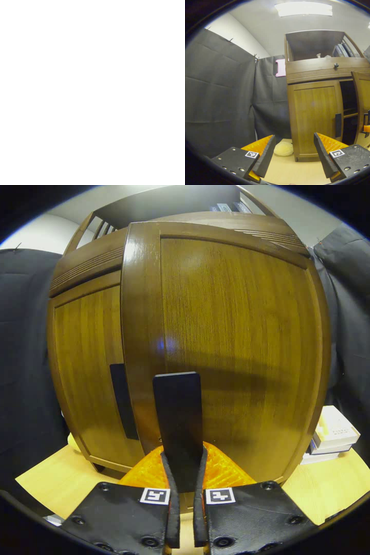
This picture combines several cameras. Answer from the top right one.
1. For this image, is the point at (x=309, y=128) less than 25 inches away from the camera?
Yes
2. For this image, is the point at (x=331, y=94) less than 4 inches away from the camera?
No
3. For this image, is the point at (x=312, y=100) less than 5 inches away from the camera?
No
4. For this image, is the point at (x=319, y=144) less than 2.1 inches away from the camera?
No
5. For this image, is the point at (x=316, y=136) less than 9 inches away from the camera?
Yes
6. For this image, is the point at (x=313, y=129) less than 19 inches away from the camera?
Yes
